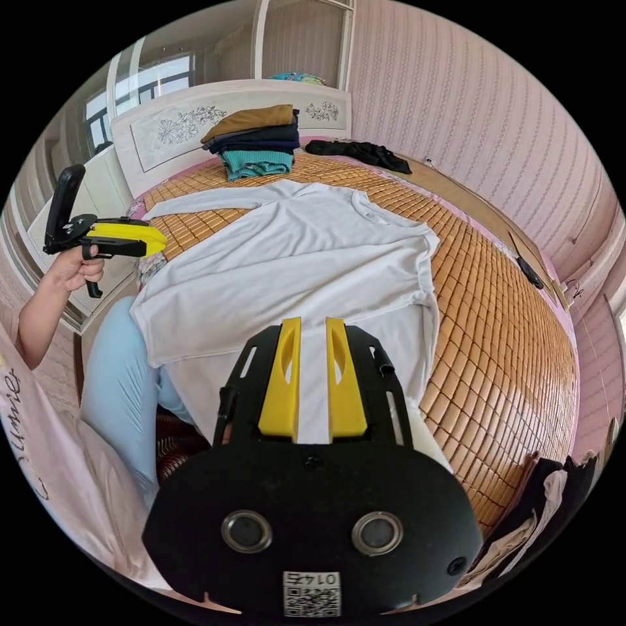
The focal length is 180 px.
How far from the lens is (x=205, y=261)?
26.6cm

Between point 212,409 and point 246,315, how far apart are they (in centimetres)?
11.9

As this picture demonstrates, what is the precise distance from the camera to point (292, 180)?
0.462 meters

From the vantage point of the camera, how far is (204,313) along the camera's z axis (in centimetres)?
21.9

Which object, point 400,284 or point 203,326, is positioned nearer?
point 203,326

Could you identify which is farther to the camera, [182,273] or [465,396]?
[182,273]

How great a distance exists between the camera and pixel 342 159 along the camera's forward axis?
67.0cm

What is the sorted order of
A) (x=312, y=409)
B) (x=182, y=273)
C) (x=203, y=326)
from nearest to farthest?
(x=312, y=409), (x=203, y=326), (x=182, y=273)

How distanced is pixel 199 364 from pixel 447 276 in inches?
17.21

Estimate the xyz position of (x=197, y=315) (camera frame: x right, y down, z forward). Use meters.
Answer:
(-0.157, -0.004, 0.216)

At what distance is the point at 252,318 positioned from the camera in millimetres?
220

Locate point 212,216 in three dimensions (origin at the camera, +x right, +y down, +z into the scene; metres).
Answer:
(-0.234, -0.234, 0.345)

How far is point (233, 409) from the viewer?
2.48 inches

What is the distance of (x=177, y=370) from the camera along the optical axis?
18.7 cm

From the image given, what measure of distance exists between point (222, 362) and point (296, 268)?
0.539ft

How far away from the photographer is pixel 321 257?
280 mm

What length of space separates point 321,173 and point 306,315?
1.804 ft

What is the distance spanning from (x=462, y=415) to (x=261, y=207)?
0.511 meters

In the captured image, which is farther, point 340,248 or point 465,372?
point 340,248

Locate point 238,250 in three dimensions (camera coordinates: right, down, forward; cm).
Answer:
(-12.9, -11.4, 28.1)

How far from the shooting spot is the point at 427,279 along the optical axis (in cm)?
26.7

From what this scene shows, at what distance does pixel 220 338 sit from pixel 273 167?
1.888ft

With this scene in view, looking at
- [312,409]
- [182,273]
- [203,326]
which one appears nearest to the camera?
[312,409]
